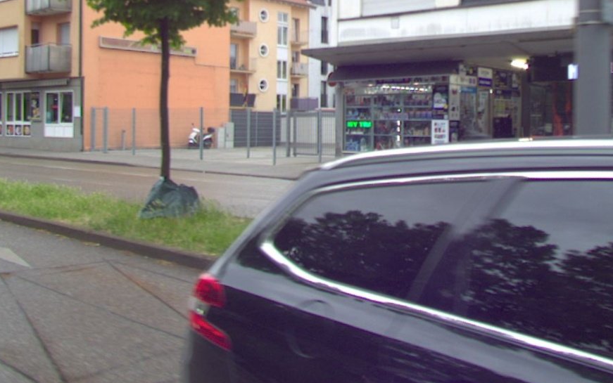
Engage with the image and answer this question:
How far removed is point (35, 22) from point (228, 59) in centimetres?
1051

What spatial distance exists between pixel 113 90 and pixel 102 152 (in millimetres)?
3782

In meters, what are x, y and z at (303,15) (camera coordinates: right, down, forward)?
(-0.22, -15.01, 60.41)

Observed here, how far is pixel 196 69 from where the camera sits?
39.9m

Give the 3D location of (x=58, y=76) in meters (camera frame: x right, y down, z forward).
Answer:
(-12.42, -5.68, 36.22)

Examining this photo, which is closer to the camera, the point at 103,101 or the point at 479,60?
the point at 479,60

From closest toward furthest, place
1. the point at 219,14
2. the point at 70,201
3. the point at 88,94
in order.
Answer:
the point at 219,14
the point at 70,201
the point at 88,94

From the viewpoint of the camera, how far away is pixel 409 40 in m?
21.6

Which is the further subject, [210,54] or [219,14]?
[210,54]

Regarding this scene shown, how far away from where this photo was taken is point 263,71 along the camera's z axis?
56534 millimetres

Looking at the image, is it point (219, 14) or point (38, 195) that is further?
point (38, 195)

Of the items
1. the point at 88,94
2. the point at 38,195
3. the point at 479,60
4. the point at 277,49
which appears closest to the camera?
the point at 38,195

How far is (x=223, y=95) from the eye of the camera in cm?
4152

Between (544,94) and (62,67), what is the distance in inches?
960

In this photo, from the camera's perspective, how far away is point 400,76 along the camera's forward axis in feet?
68.9

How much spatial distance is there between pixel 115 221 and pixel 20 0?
3125 cm

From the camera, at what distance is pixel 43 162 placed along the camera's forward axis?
102 ft

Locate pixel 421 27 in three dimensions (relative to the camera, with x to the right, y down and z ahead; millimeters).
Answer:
(3573, -4925, 21108)

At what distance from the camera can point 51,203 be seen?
12125 mm

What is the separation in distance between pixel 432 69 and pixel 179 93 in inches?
856

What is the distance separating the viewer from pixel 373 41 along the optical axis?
22.5 metres

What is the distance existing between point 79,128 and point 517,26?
76.7 feet

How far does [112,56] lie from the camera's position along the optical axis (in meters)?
36.0
